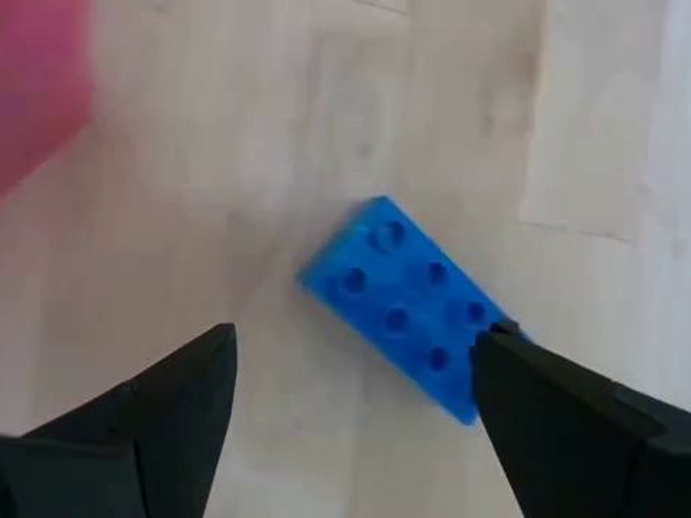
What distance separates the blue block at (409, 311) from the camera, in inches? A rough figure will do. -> 5 inches.
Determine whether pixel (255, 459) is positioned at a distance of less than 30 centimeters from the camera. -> Yes.
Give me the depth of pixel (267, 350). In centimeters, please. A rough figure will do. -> 14 centimeters.
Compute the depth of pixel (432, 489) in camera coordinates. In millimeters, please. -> 152 millimeters.
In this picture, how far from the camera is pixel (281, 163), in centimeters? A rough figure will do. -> 14 centimeters.
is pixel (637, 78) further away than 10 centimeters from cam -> Yes.
